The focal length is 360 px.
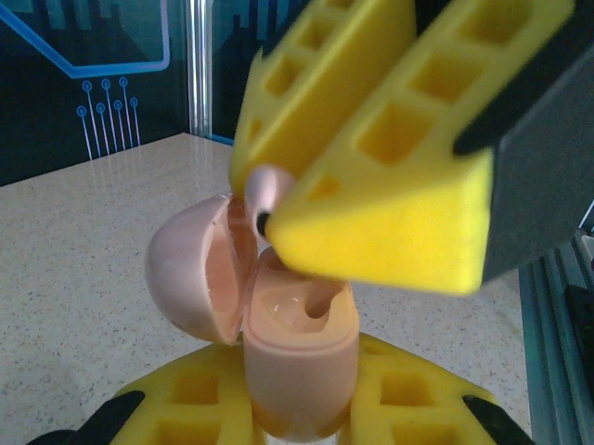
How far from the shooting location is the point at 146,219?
491mm

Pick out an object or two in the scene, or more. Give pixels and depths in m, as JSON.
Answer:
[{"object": "charging case", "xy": [298, 366], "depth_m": 0.054}]

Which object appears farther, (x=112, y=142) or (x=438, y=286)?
(x=112, y=142)

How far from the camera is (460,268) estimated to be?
61 millimetres

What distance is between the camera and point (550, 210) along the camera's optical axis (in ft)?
0.213

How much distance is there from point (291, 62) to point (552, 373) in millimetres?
407

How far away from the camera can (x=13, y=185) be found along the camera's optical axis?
1.754ft

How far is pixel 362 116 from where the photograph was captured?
0.200 ft

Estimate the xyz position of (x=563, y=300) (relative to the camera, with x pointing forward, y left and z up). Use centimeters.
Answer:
(43.0, -32.1, -9.5)

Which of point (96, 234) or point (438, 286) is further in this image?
point (96, 234)

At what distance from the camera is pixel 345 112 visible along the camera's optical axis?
3.24 inches

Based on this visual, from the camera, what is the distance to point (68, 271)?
38.4 centimetres

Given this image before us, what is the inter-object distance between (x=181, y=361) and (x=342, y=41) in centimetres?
7.2

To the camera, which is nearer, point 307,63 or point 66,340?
point 307,63

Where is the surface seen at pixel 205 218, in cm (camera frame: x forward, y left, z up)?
(6.5, 1.6, 0.1)

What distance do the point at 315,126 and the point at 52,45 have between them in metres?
0.641

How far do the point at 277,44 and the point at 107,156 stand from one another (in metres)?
0.681

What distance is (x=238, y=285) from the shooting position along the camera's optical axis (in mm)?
68
